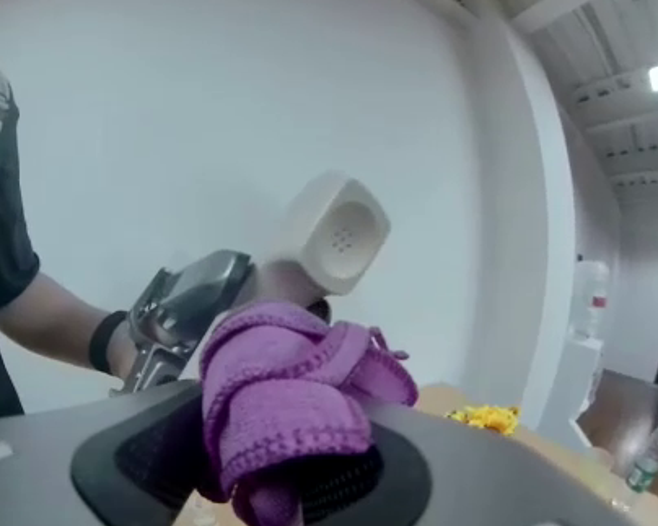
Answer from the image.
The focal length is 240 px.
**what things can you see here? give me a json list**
["purple knitted cloth", "white telephone handset", "grey gripper", "person's arm", "black wristband", "yellow object", "water cooler", "plastic bottle", "white wall"]

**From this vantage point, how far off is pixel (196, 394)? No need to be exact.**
Roughly 8 cm.

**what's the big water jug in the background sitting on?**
it's sitting on top of a white water dispenser.

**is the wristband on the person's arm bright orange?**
no, the wristband is black.

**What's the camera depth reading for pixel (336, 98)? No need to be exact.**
Roughly 73 cm.

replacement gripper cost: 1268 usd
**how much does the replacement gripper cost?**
the replacement gripper costs 1268 usd.

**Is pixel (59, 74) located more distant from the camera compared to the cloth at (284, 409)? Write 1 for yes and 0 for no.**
1

